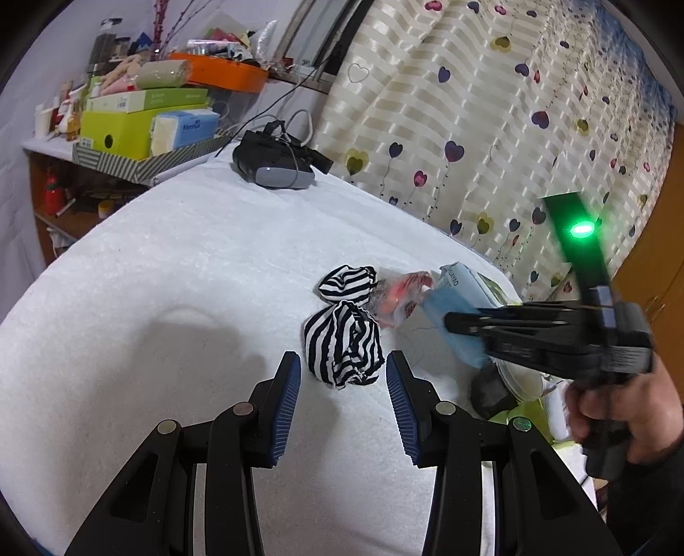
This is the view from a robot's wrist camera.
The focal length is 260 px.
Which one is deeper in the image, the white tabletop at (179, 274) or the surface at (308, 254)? surface at (308, 254)
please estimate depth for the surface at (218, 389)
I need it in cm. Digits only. 15.0
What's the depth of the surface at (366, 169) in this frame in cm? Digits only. 65.6
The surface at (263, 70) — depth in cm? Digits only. 51.3
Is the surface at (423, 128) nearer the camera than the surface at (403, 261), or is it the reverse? surface at (403, 261)
